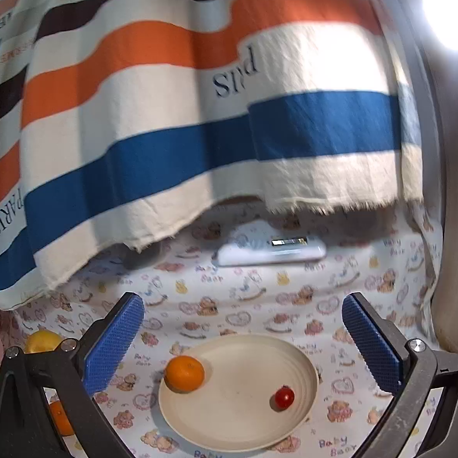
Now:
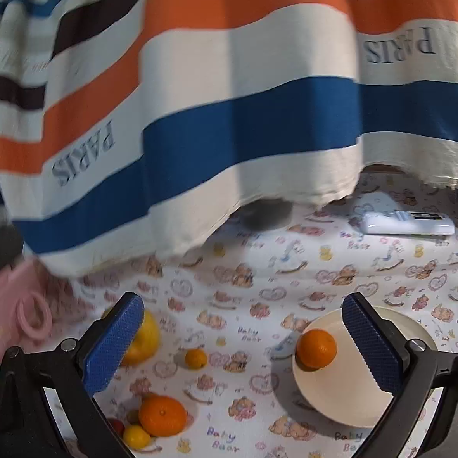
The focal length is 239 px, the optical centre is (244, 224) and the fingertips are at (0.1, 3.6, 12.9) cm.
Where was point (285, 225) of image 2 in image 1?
[154, 263]
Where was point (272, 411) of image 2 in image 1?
[146, 424]
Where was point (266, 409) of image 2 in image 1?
[141, 422]
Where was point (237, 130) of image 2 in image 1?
[87, 192]
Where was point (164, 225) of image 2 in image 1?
[40, 268]
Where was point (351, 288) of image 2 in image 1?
[221, 318]
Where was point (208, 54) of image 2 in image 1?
[63, 132]
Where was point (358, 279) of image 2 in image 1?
[223, 309]
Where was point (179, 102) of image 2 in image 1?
[39, 180]
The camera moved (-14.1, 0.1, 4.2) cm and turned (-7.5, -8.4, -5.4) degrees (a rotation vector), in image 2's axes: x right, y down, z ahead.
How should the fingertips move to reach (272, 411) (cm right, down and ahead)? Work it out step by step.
In image 1: (146, 424)
Lens distortion: too large to triangulate
Estimated depth ≈ 20.0 cm
Right of the camera ≈ 3.1 cm
Down from the camera ≈ 20.4 cm
From the fingertips = (right, down, depth) - fingertips = (3.1, 20.4, 20.0) - (0.1, 3.6, 12.9) = (3.0, 16.8, 7.1) cm
Between the fingers? no
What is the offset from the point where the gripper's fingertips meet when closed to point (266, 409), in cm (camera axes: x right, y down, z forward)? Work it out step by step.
In image 1: (141, 422)
Lens distortion: too large to triangulate
Estimated depth ≈ 20.3 cm
Right of the camera ≈ 2.5 cm
Down from the camera ≈ 20.3 cm
From the fingertips = (right, down, depth) - fingertips = (2.5, 20.3, 20.3) - (0.1, 3.6, 12.9) = (2.4, 16.7, 7.4) cm
Between the fingers? no
